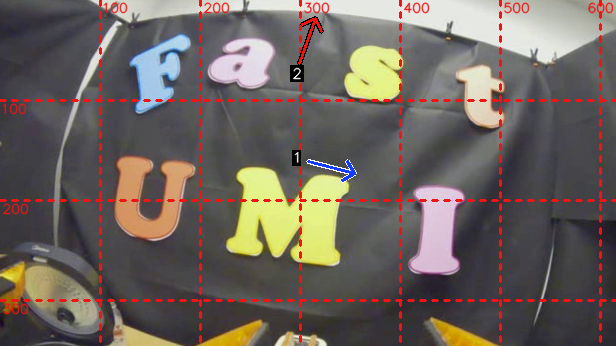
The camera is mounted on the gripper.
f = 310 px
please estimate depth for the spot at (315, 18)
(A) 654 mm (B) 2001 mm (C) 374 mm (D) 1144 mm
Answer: D
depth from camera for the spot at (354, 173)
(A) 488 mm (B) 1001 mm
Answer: B
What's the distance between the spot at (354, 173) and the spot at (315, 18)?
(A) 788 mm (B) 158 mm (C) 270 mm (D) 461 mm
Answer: A
